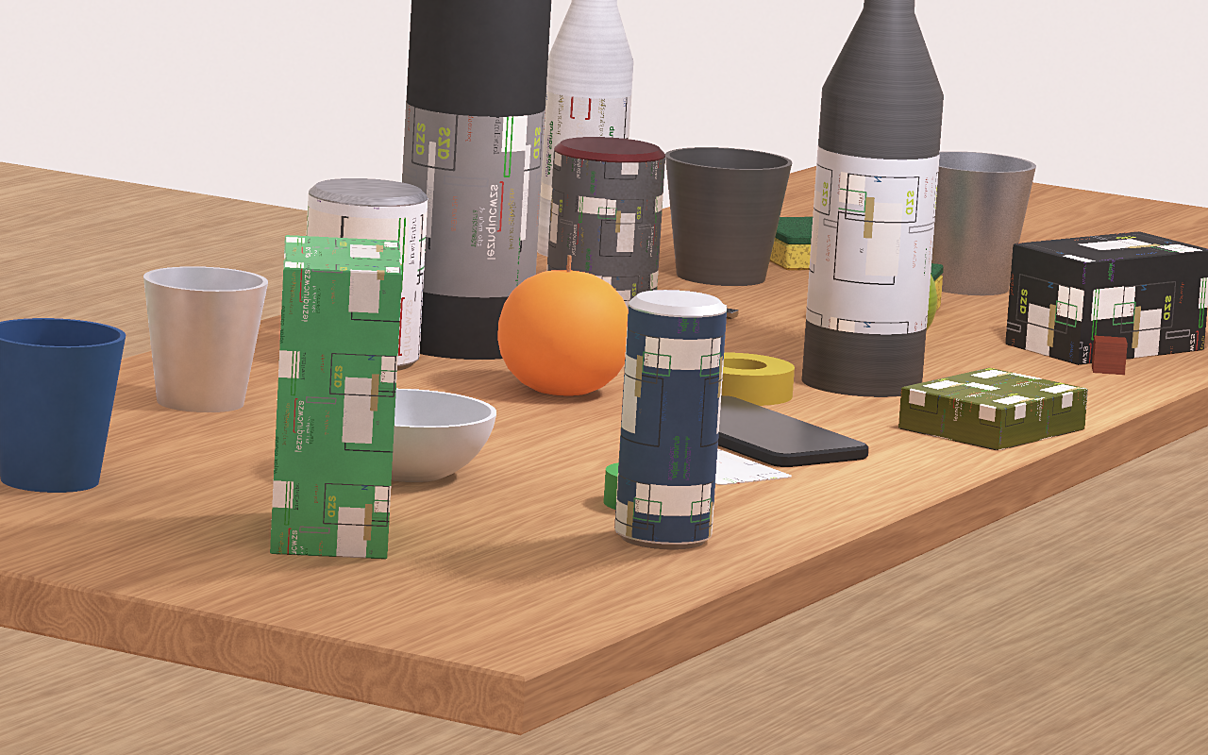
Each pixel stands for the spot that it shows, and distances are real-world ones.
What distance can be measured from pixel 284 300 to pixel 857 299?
0.590 m

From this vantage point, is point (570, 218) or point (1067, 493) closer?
point (570, 218)

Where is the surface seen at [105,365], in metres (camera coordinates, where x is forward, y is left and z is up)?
(2.766, 0.273, 0.006)

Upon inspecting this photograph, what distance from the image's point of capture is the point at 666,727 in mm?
5602

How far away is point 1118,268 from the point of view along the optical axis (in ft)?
10.780

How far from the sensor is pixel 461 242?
316.8 centimetres

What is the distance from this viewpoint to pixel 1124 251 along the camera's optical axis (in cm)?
331.2

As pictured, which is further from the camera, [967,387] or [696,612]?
[967,387]

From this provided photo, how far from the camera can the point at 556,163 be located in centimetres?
333.7

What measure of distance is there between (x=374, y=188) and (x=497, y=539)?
461 millimetres

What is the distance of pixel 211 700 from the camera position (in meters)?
5.597

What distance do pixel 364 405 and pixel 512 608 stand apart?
145 mm

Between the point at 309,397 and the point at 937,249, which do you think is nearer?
the point at 309,397

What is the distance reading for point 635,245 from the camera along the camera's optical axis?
333.0 cm

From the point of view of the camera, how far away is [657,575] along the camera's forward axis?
8.781 feet

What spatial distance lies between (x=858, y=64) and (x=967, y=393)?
222mm

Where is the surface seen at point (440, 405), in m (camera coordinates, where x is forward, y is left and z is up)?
(2.905, 0.094, -0.016)

